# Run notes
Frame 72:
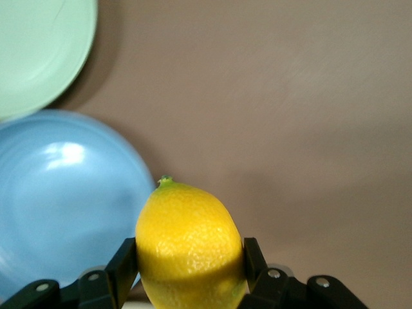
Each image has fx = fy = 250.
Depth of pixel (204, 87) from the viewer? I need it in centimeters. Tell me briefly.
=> The camera is separated from pixel (204, 87) by 24.6 cm.
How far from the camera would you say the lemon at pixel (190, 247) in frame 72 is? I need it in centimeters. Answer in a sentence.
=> The lemon at pixel (190, 247) in frame 72 is at a depth of 12.6 cm.
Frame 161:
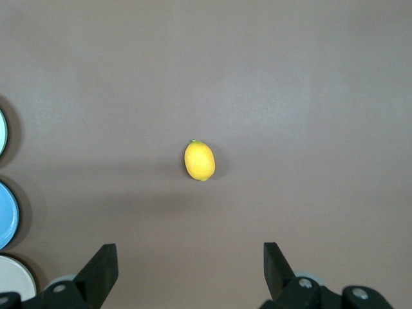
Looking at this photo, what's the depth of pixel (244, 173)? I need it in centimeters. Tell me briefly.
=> Measured from the camera, pixel (244, 173) is 58.3 cm away.
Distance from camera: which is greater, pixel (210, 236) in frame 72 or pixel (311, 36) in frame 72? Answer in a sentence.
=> Comparing how far pixel (210, 236) in frame 72 and pixel (311, 36) in frame 72 are from the camera, the farther is pixel (311, 36) in frame 72.
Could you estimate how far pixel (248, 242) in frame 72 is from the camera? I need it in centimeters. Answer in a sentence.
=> Seen from the camera, pixel (248, 242) in frame 72 lies at a depth of 14.4 cm.
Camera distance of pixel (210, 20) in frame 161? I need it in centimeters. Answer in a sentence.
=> The distance between the lens and pixel (210, 20) in frame 161 is 55.2 cm.
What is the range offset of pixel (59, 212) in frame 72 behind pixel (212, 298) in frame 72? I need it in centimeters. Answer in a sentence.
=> The camera's distance to pixel (59, 212) in frame 72 is greater than its distance to pixel (212, 298) in frame 72 by 13.9 cm.
